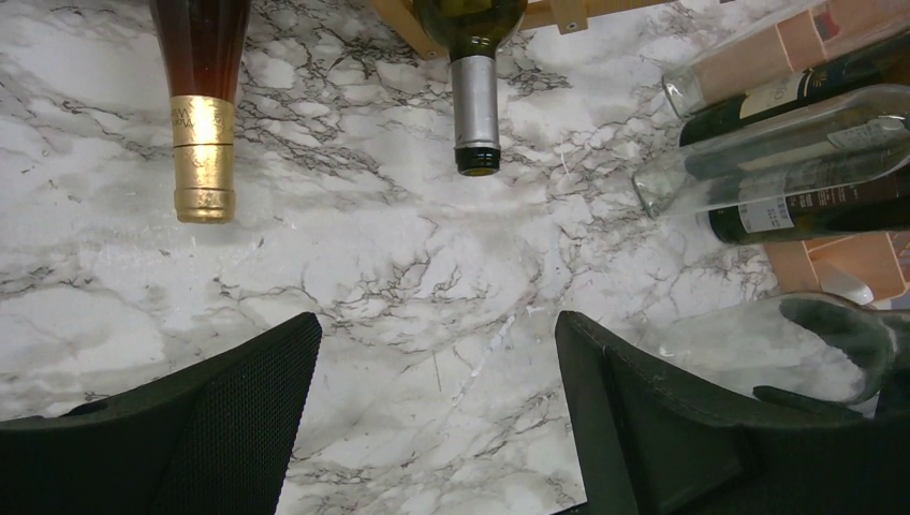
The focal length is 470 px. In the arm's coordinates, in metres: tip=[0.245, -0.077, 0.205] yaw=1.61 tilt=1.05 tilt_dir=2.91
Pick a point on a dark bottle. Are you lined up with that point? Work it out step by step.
Dark bottle: pixel (877, 64)
Spot straight below the gripper: (326, 319)
Gap right in the picture ≈ 0.359 m
Gap up in the picture ≈ 0.185 m
Picture right, in the arm's axes = (cos(yaw), sin(yaw)) = (cos(1.61), sin(1.61)) = (-0.039, 0.999)
Picture up, in the arm's axes = (-sin(yaw), cos(yaw)) = (-0.999, -0.039)
Move = gap right · picture right + gap up · picture up = 0.359 · (-0.039, 0.999) + 0.185 · (-0.999, -0.039) = (-0.199, 0.351) m
Target = tip + move = (0.245, -0.077) + (-0.199, 0.351) = (0.046, 0.274) m
Distance to move = √((-0.199)² + 0.351²) = 0.403 m
Lined up (within 0.02 m)? 0.403 ≥ 0.02, so no
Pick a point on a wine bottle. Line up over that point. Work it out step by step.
Wine bottle: pixel (200, 26)
Spot straight below the gripper: (326, 319)
Gap right in the picture ≈ -0.081 m
Gap up in the picture ≈ 0.143 m
Picture right, in the arm's axes = (cos(yaw), sin(yaw)) = (cos(1.61), sin(1.61)) = (-0.039, 0.999)
Picture up, in the arm's axes = (-sin(yaw), cos(yaw)) = (-0.999, -0.039)
Move = gap right · picture right + gap up · picture up = -0.081 · (-0.039, 0.999) + 0.143 · (-0.999, -0.039) = (-0.140, -0.086) m
Target = tip + move = (0.245, -0.077) + (-0.140, -0.086) = (0.105, -0.163) m
Distance to move = √((-0.140)² + (-0.086)²) = 0.164 m
Lined up before the move (within 0.02 m)? 0.164 ≥ 0.02, so no
